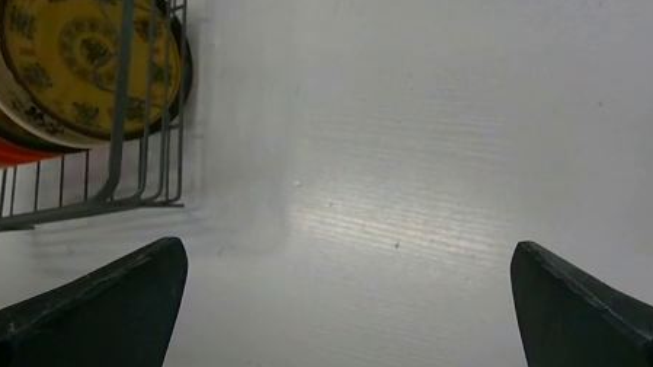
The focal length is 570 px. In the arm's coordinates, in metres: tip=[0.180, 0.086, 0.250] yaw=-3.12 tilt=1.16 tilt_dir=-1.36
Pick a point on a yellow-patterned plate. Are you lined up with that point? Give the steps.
Yellow-patterned plate: pixel (93, 47)
Where the gripper would land if it went straight down: (499, 303)
Offset right in the image ≈ -0.284 m
Offset up in the image ≈ 0.196 m
Image right, in the arm's axes = (cos(yaw), sin(yaw)) = (cos(-3.12), sin(-3.12)) = (-1.000, -0.022)
Image up, in the arm's axes = (-sin(yaw), cos(yaw)) = (0.022, -1.000)
Move = offset right × image right + offset up × image up = -0.284 × (-1.000, -0.022) + 0.196 × (0.022, -1.000) = (0.288, -0.190) m
Goal = tip + move = (0.180, 0.086) + (0.288, -0.190) = (0.468, -0.104) m
Length of the move = √(0.288² + (-0.190)²) = 0.345 m
Lined up (within 0.02 m)? 0.345 ≥ 0.02, so no
